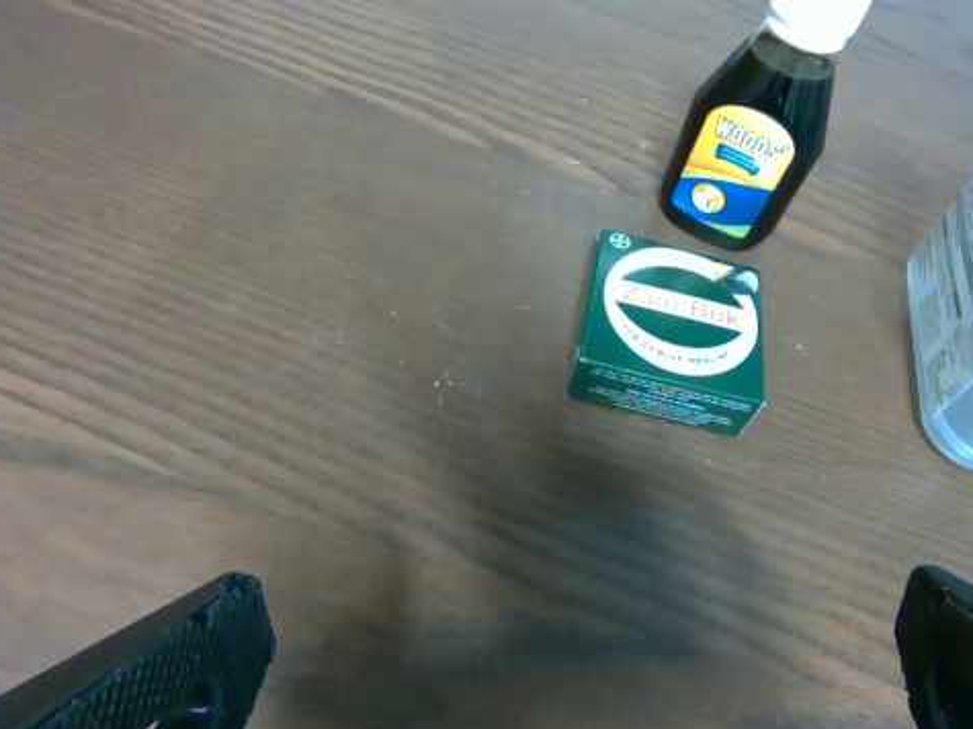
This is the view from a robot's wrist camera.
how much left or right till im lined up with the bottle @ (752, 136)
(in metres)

0.069 metres to the right, more or less.

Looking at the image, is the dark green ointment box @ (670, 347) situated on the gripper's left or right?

Pretty sure it's right.

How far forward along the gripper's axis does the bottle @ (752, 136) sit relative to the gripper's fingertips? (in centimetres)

The bottle @ (752, 136) is 19.0 centimetres ahead.

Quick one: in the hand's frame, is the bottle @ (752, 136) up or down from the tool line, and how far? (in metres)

The gripper should go 0.042 metres up.

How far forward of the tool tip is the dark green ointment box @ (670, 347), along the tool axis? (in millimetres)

134 millimetres ahead.

